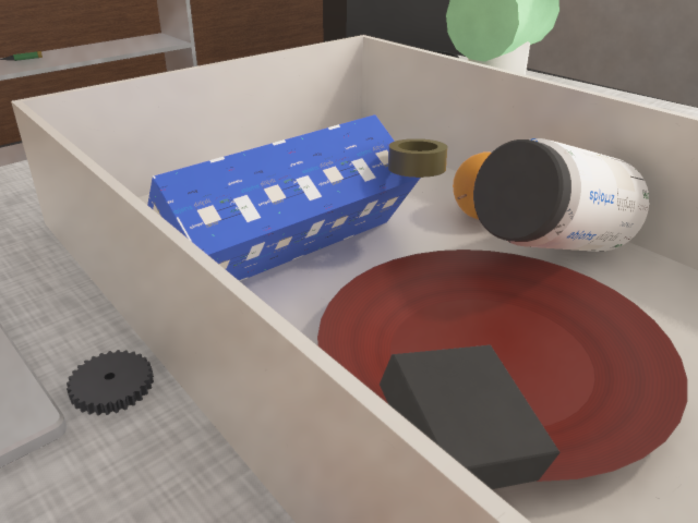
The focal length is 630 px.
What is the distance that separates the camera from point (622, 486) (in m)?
0.340

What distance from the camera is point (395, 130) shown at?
75.0cm

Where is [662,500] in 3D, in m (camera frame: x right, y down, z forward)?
(0.162, 0.124, 0.332)

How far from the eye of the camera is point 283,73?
68.9 centimetres

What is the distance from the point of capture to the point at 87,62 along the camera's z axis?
1403 millimetres

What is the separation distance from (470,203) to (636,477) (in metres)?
0.286

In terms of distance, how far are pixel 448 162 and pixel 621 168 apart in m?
0.230

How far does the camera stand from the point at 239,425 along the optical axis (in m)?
0.339

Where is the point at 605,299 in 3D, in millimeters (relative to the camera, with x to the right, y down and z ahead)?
(184, 27, 459)

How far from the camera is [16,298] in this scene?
1.598 ft

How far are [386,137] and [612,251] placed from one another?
21.7cm

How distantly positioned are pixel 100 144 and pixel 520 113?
0.401m

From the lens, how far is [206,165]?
1.515 ft

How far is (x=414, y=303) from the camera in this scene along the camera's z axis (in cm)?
47.0

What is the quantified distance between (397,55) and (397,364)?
1.572ft

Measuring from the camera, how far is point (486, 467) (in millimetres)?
288

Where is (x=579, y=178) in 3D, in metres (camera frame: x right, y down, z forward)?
(0.159, -0.058, 0.441)

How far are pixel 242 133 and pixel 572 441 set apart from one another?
477mm
